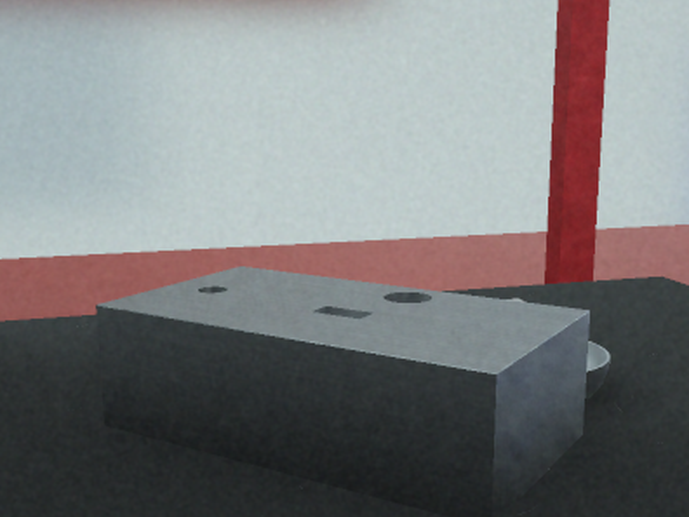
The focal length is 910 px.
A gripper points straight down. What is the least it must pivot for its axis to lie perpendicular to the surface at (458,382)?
90°
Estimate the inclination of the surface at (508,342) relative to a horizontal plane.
0°
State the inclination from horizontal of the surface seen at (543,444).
90°
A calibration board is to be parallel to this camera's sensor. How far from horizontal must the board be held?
79°
